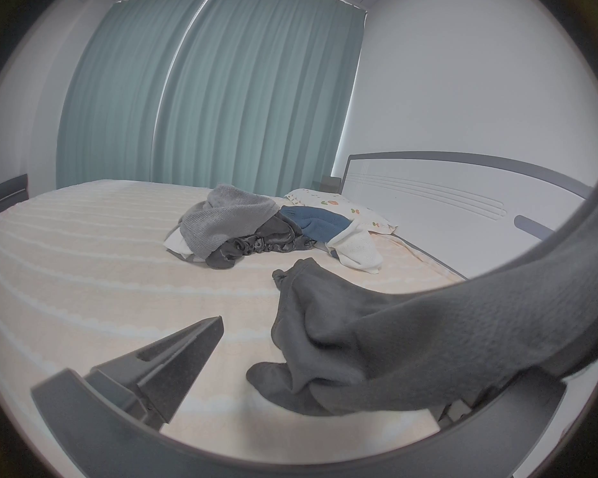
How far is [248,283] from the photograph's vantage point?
0.262 meters

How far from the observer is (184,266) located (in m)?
0.255

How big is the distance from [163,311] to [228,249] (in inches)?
5.99

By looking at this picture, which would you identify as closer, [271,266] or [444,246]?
[271,266]

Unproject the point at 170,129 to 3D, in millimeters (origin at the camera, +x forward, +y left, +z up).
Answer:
(1037, 1095, 933)

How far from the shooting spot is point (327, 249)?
45.8 centimetres

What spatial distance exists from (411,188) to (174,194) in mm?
1168

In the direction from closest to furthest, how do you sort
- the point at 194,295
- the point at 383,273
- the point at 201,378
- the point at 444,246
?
the point at 201,378, the point at 194,295, the point at 383,273, the point at 444,246

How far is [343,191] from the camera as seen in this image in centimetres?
126.6

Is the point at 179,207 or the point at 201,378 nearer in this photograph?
the point at 201,378

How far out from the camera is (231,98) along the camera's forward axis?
3.520 feet

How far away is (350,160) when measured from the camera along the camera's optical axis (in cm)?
119.7

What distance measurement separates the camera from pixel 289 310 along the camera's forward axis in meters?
0.197

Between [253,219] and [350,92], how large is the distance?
1.772m

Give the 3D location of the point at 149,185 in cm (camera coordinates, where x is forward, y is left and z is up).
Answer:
(82.3, 97.1, 35.0)

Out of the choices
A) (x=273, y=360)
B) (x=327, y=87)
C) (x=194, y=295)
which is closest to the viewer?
(x=273, y=360)

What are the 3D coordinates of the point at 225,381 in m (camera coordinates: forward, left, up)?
(0.116, 0.068, -0.131)

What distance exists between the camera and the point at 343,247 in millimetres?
390

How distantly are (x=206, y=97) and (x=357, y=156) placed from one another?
1347 millimetres

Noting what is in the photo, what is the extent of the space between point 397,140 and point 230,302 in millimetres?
1073

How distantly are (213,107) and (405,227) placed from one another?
1.638 m

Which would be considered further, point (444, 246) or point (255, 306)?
point (444, 246)

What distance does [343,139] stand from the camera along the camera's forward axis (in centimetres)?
139.5
